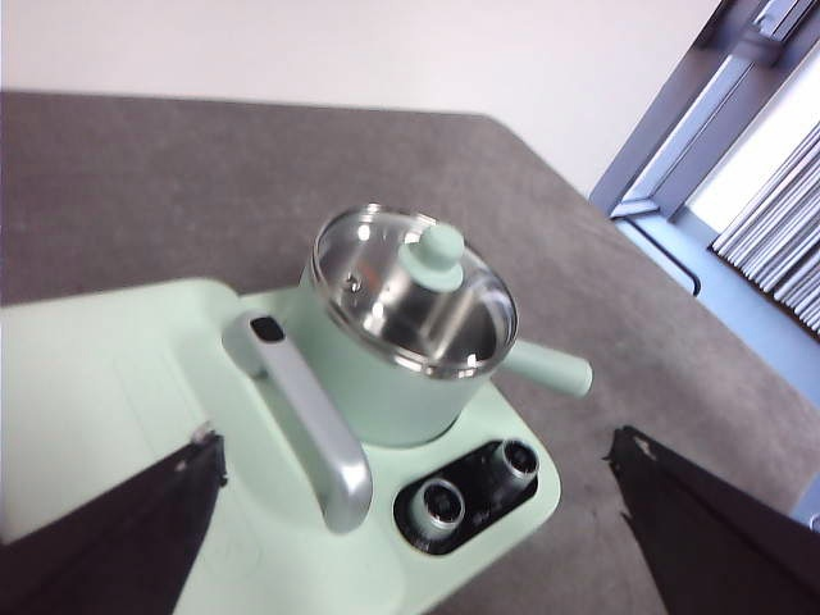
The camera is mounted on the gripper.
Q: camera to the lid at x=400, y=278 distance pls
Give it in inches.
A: 15.4in.
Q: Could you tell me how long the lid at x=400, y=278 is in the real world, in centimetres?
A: 15.2cm.
